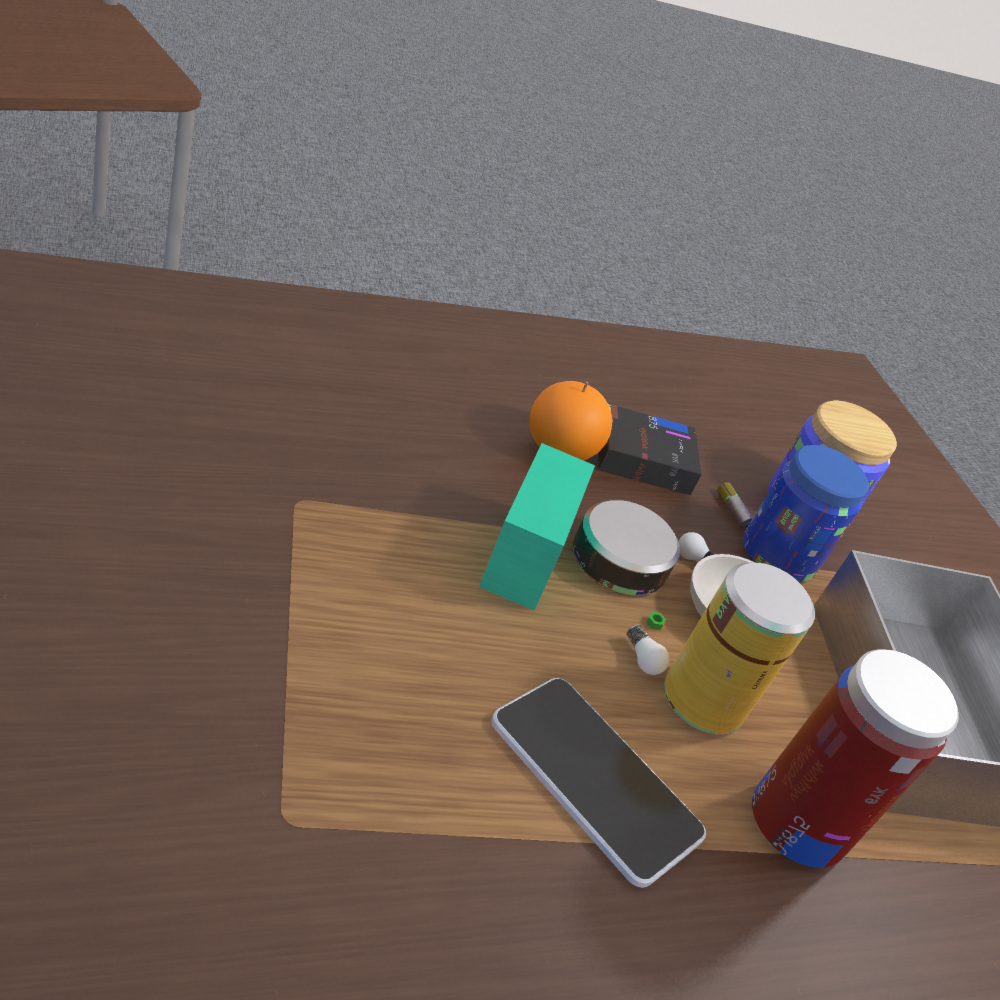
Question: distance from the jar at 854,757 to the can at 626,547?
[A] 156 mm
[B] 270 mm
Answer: B

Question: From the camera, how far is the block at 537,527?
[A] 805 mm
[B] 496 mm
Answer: A

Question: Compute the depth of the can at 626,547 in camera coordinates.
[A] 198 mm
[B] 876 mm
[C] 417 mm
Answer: B

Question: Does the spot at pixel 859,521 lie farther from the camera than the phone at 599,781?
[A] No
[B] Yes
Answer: B

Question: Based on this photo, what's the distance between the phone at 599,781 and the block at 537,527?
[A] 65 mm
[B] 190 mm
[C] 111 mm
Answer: B

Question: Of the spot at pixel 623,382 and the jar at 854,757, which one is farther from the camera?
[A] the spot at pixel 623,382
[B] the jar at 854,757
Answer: A

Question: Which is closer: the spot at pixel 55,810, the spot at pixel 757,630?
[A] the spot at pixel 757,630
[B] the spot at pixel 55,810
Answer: B

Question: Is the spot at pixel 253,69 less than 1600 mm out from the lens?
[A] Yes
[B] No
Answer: B

